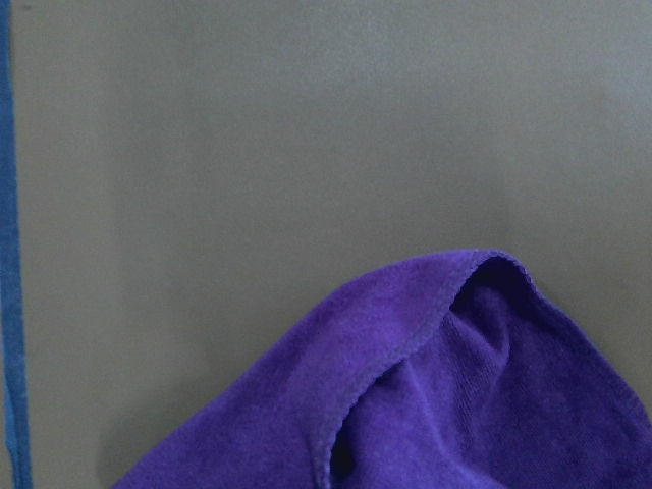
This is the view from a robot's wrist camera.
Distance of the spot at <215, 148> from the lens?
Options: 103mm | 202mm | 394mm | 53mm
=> 202mm
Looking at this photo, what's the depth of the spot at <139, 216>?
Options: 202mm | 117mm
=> 202mm
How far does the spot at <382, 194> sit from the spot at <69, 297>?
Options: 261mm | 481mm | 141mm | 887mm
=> 141mm
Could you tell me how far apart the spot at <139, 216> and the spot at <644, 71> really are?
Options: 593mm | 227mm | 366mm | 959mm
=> 227mm
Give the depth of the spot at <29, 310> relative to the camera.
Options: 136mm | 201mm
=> 201mm
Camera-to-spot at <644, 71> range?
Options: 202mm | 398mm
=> 202mm
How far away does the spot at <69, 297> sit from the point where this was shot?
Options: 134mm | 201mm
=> 201mm
